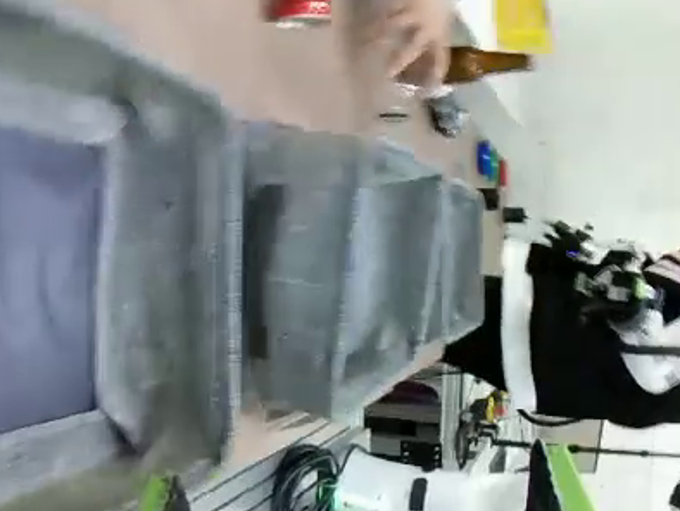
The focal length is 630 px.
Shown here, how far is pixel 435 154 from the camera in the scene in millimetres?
1074

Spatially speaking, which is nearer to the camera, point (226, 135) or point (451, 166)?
point (226, 135)

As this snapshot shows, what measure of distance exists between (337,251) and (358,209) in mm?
32

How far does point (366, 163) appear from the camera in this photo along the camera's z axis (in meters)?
0.425

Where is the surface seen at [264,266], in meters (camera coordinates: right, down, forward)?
(-0.053, 0.008, 0.445)

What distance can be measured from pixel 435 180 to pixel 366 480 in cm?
54.4

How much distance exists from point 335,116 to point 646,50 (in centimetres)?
344.9

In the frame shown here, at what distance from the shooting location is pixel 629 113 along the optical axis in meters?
3.436

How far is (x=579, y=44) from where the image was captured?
3.555m

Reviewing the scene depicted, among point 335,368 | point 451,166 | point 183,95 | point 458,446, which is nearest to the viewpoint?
point 183,95

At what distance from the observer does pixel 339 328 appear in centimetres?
43.3

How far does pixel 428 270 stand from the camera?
694 millimetres

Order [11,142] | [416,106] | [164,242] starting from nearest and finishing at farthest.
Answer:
[11,142] → [164,242] → [416,106]

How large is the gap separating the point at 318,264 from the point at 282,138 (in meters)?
0.098

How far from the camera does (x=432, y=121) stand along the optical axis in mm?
1050

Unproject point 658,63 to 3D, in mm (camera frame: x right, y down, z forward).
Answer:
(1906, -1189, 3331)

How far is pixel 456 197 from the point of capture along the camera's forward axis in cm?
104.3

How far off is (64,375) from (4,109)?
14.7cm

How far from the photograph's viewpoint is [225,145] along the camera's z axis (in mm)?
351

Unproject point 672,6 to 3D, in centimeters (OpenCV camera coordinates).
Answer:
(201.6, -155.9, 326.1)

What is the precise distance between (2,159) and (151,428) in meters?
0.183

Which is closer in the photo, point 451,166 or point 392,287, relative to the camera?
point 392,287

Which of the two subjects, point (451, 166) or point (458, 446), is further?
point (458, 446)
